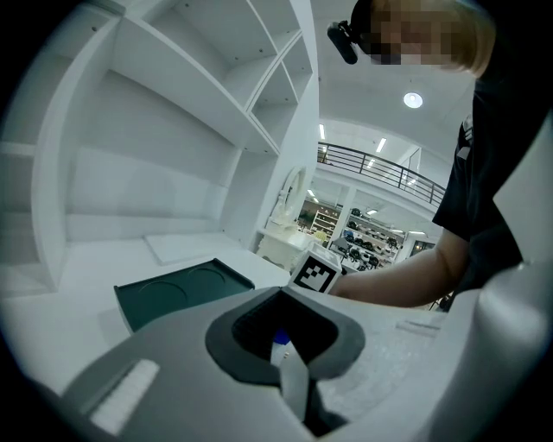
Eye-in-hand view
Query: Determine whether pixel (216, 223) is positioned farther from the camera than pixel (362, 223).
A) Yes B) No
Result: B
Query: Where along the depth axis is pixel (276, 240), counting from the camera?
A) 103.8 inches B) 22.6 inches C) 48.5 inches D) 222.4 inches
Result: C
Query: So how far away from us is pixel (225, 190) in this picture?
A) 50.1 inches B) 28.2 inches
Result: B
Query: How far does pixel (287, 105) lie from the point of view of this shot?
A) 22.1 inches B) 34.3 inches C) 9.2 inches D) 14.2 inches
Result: A
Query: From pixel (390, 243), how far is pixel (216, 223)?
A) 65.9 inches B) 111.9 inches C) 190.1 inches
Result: C
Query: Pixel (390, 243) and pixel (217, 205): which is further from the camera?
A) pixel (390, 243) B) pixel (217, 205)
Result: A
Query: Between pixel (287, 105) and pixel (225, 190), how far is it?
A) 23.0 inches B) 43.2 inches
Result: A
